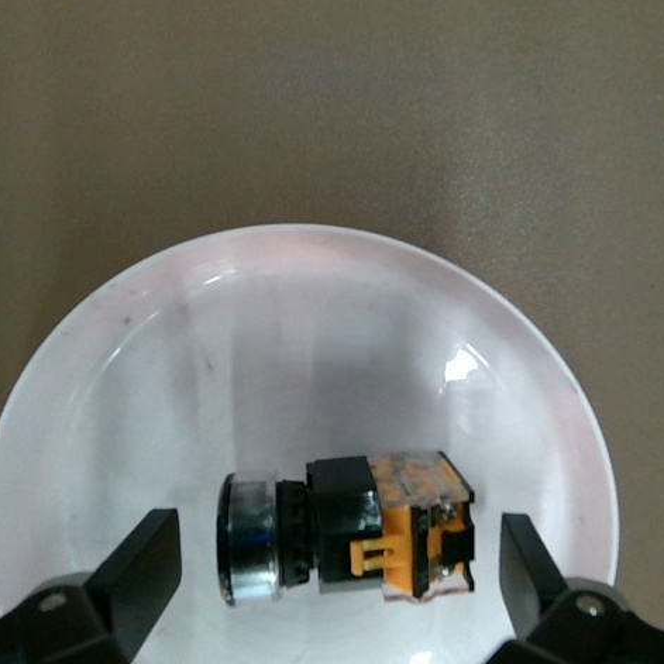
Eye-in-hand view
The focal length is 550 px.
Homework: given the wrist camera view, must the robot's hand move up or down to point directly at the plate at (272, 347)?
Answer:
up
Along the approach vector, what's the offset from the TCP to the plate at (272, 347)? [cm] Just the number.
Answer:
1.0
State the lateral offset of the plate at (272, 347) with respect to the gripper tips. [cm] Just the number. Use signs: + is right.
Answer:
-2.2
